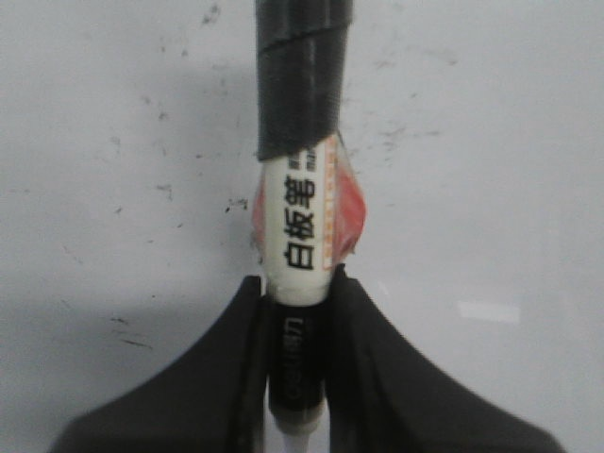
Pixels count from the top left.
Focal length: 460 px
The spot at pixel (454, 66) has a depth from the camera of 6.2 inches.
The spot at pixel (491, 231) is at a depth of 7.1 inches.
A straight line from the spot at pixel (491, 231) to the spot at pixel (42, 280) would be 7.3 inches long.
The distance from the camera to the spot at pixel (105, 267) is 7.6 inches.
The Euclidean distance from the spot at pixel (105, 267) to the spot at pixel (494, 394) measures 7.0 inches.
